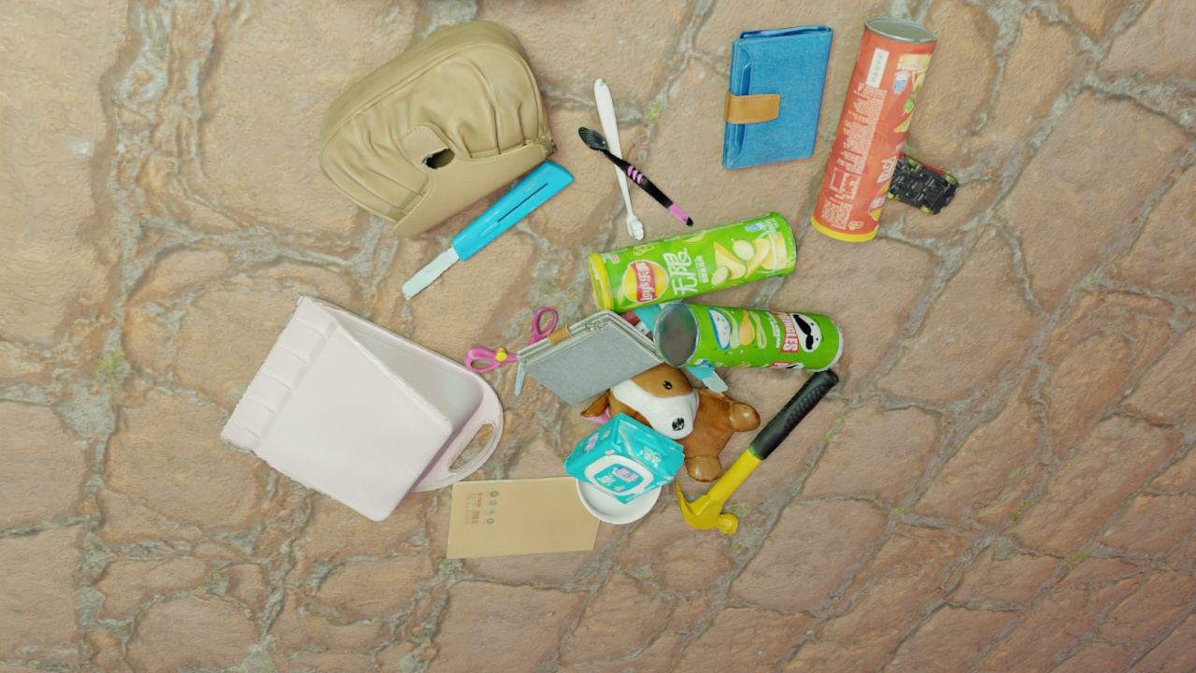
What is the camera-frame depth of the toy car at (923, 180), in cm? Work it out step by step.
Opposite edges: (893, 173), (952, 200)
Real size across the line of sight ≈ 7.1 cm
Size in pixels = √((952 - 893)² + (200 - 173)²) = 65 px
Focal length ≈ 860 px
Depth = focal length × real size / size in pixels = 860 × 7.1 / 65 = 93.9 cm
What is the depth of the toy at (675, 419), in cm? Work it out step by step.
Opposite edges: (593, 401), (722, 474)
Real size across the line of sight ≈ 17.6 cm
Size in pixels = √((722 - 593)² + (474 - 401)²) = 148 px
Depth = focal length × real size / size in pixels = 860 × 17.6 / 148 = 102.3 cm
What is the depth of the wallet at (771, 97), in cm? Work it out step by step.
Opposite edges: (783, 28), (766, 164)
Real size across the line of sight ≈ 13.5 cm
Size in pixels = √((783 - 766)² + (164 - 28)²) = 137 px
Depth = focal length × real size / size in pixels = 860 × 13.5 / 137 = 84.7 cm
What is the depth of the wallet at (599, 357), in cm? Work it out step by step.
Opposite edges: (539, 383), (640, 331)
Real size across the line of sight ≈ 12.4 cm
Size in pixels = √((640 - 539)² + (383 - 331)²) = 114 px
Depth = focal length × real size / size in pixels = 860 × 12.4 / 114 = 93.5 cm
